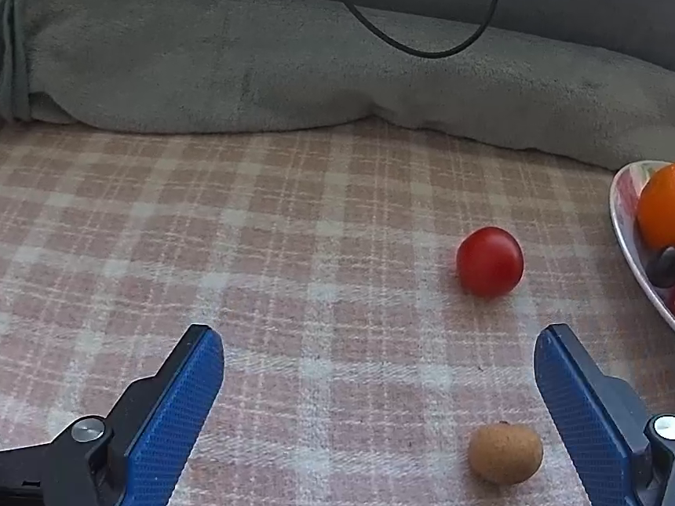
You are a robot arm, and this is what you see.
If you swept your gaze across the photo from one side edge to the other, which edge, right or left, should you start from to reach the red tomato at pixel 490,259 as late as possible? left
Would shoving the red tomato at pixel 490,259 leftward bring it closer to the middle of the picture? yes
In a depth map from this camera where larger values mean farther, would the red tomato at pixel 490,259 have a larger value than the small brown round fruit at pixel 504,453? yes
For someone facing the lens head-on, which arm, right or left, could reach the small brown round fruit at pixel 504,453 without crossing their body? left
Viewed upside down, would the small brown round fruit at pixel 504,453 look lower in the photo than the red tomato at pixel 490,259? no
